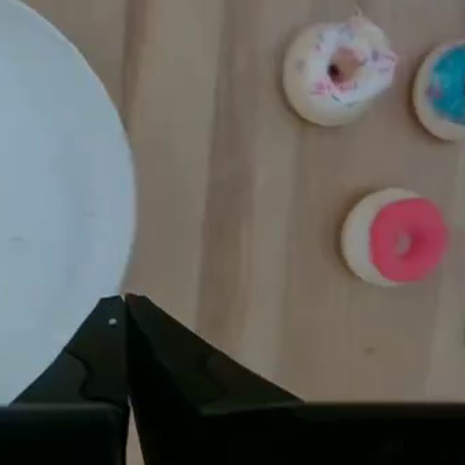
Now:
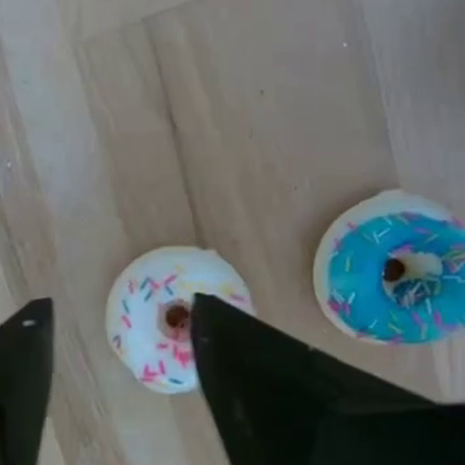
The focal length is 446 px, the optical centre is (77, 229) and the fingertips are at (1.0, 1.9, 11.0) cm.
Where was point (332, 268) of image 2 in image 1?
[439, 65]
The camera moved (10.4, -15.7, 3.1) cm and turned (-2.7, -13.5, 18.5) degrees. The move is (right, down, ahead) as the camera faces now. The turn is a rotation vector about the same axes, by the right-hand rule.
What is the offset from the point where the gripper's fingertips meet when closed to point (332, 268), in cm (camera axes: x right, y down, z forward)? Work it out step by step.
Match in image 1: (439, 65)
Lens distortion: small
Without the rotation = (439, 65) rotated by (2.7, 13.5, -18.5) degrees = (566, -163)
Shift in y = -163 - 268 = -431 px
Pixels from centre = -163 - 229 = -392 px
Depth = (focal length * move down - pixels from centre * move ahead) / shift = (446 * (-15.7) - (-392) * 3.1) / (-431) = (-7002.2 - (-1215.2)) / (-431) = -5787 / (-431) = 13.4 cm
Right of the camera = (x - centre x) * depth / focal length = (332 - 77) * 13.4 / 446 = 7.7 cm
Down from the camera = (y - centre y) * depth / focal length = (268 - 229) * 13.4 / 446 = 1.2 cm
Offset = (right, down, depth) - fingertips = (7.7, 1.2, 13.4) - (1.0, 1.9, 11.0) = (6.7, -0.7, 2.4) cm
Between the fingers? no
